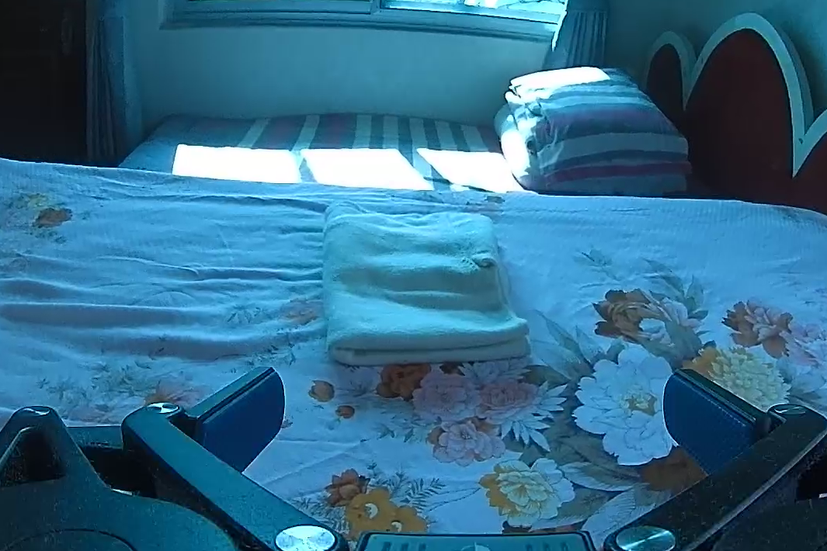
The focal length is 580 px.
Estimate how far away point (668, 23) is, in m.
2.18
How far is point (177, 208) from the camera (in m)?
0.72
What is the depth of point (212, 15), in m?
2.03
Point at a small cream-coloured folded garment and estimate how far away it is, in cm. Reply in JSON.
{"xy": [418, 291], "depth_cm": 57.1}
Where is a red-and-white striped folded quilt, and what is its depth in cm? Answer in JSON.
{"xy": [595, 133], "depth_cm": 165.7}
